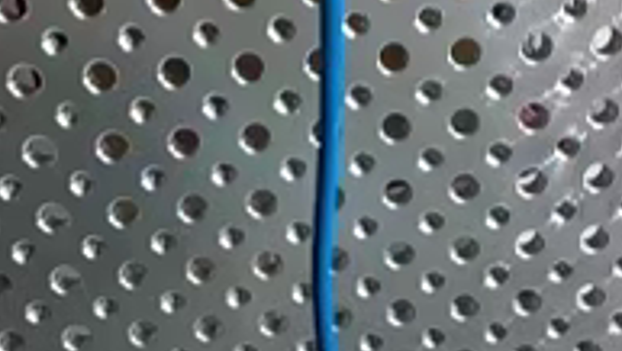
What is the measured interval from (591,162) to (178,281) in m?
0.13

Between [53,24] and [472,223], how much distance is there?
129 millimetres

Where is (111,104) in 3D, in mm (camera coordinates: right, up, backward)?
(-54, 19, -271)

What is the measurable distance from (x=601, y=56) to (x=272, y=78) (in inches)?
3.61

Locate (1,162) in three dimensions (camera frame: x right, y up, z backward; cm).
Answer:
(-8.6, 0.3, -27.5)

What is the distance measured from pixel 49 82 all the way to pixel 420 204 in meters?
0.11

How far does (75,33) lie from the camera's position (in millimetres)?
265

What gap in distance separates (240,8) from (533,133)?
9.0cm

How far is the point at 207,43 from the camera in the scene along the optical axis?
269mm

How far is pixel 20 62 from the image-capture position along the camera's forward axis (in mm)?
267

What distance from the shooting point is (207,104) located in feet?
0.91

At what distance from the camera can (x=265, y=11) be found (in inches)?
10.43

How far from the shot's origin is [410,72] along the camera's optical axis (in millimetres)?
272

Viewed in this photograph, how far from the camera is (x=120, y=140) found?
0.28 m

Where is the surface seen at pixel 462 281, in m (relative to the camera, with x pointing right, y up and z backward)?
(0.047, -0.033, -0.294)

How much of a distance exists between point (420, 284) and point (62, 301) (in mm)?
107

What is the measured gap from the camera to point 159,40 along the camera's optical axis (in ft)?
0.87

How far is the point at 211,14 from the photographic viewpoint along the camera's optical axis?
26.5 cm
